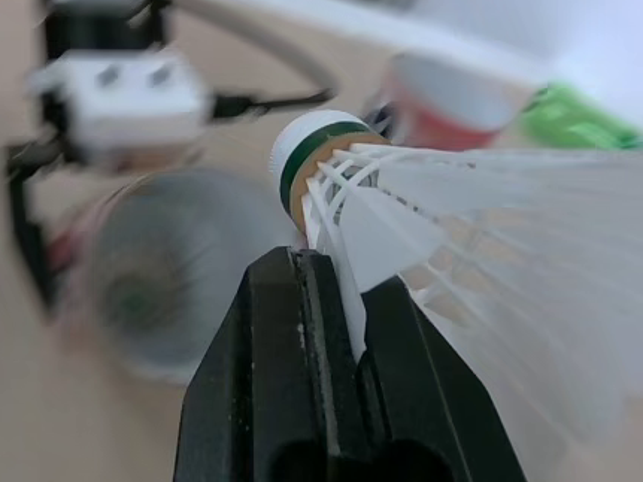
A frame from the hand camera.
### What's the camera depth reading for the surface at (140, 169)? Use meters. Number only.
0.220

### How far are the surface at (320, 221) and the surface at (293, 145) from each other? Use meters. Number only.
0.025

### Check which of the surface at (196, 436) and the surface at (176, 99) is farther from the camera.
surface at (176, 99)

### depth from camera for the surface at (293, 145)
Use meters. Number only.
0.116

### Of the surface at (320, 221) and the surface at (87, 133), which sits deeper in the scene?
surface at (87, 133)

### Compute the depth of the surface at (120, 161) in camera coordinates. Use meters. Number only.
0.211

